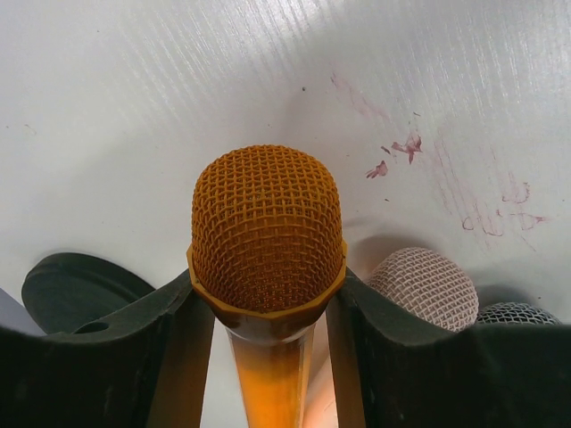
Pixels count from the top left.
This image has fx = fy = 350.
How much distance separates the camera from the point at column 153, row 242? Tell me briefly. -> It's about 20.2 centimeters away.
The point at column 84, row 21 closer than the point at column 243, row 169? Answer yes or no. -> no
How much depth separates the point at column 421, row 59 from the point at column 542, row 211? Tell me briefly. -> My estimate is 2.2 centimeters.
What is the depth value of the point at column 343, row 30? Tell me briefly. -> Looks like 11.6 centimeters.
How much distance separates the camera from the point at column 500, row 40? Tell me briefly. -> Its depth is about 10.7 centimeters.
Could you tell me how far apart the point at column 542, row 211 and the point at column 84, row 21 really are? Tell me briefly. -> Looks like 19.4 centimeters.
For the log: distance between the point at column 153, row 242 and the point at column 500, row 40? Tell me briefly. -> Around 18.6 centimeters.
